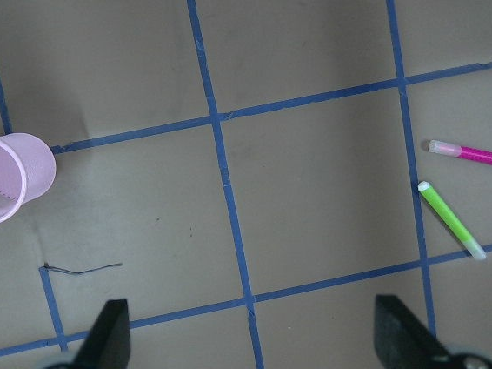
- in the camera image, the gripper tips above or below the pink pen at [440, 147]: Below.
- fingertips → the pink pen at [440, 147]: 45.0 centimetres.
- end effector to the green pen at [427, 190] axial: 35.3 centimetres.
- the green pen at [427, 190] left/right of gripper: Right.
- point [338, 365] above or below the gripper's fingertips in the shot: Below.
